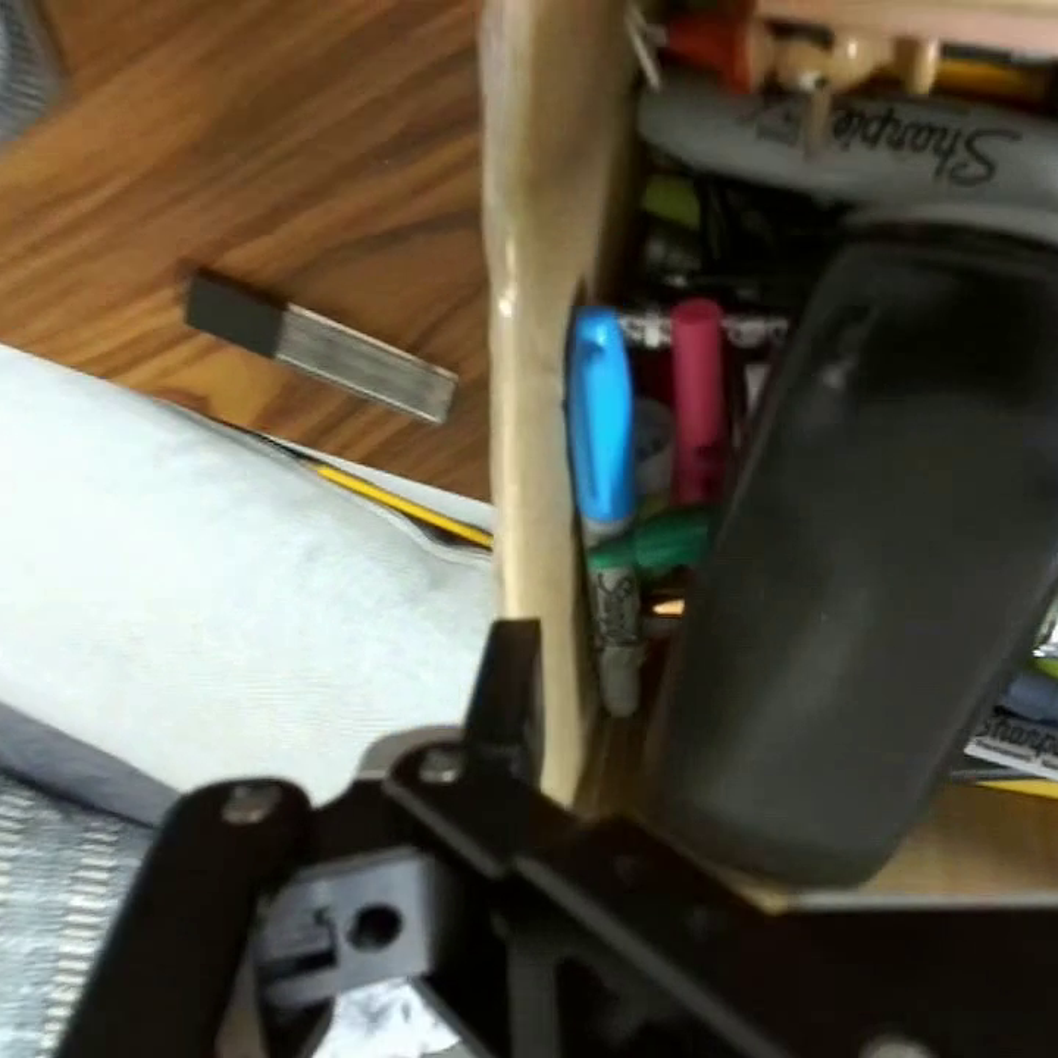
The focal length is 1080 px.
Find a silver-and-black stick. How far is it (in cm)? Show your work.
Location: (325, 348)
Endpoints: (184, 290), (451, 401)
Apparent span = √((451 − 184)² + (401 − 290)²) = 289 px
Physical span ≈ 7.2 cm
Distance = focal length × physical span / apparent span = 1080 × 7.2 / 289 = 26.9 cm
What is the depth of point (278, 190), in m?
0.259
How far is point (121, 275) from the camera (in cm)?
27.7
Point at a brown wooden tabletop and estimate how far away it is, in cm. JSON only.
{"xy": [300, 163], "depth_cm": 25.4}
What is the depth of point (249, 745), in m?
0.747
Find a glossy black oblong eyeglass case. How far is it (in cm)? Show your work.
Location: (922, 545)
Endpoints: (741, 468), (1040, 621)
Apparent span = √((1040 − 741)² + (621 − 468)²) = 336 px
Physical span ≈ 5.5 cm
Distance = focal length × physical span / apparent span = 1080 × 5.5 / 336 = 17.7 cm
